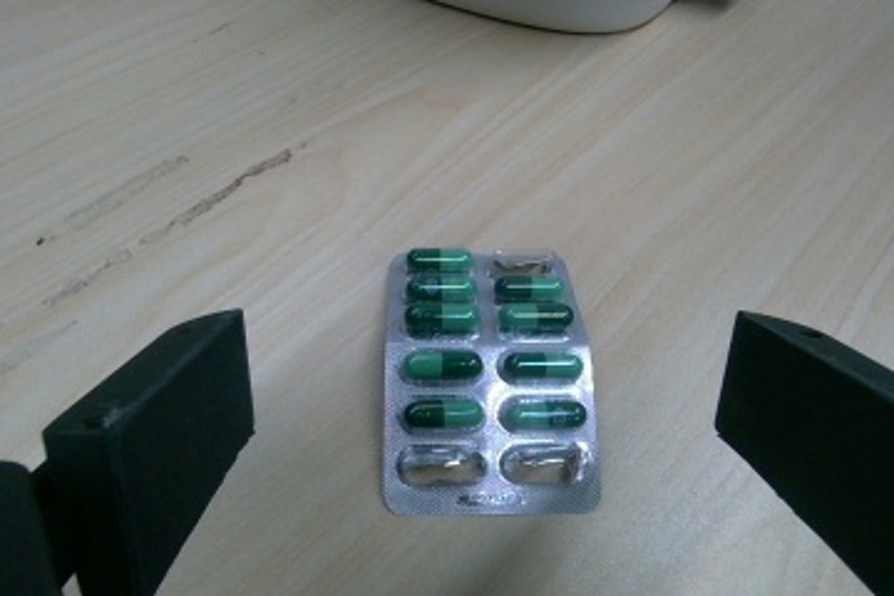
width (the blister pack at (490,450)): 0.059 m
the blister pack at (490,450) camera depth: 0.147 m
